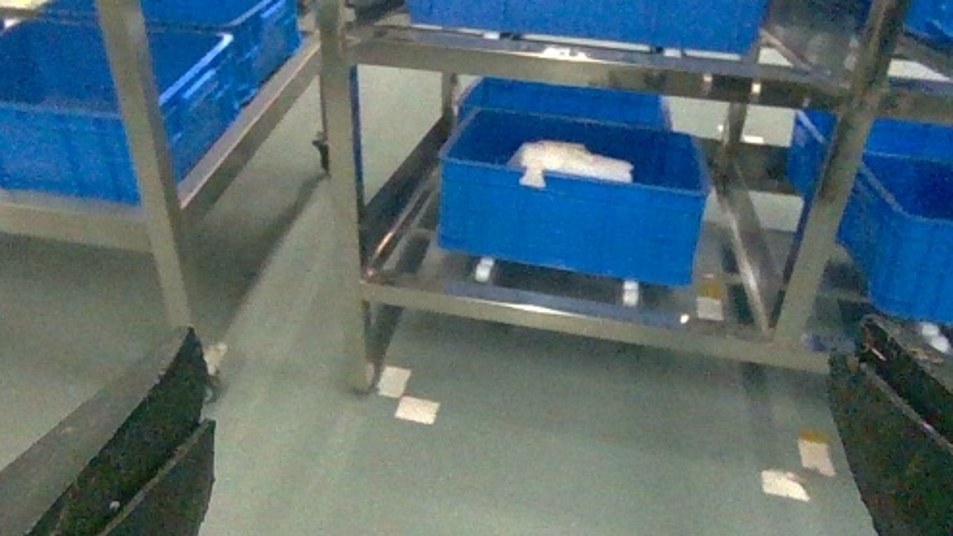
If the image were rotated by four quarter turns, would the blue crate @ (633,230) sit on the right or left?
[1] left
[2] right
2
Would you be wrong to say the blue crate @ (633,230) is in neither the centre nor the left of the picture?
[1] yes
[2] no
2
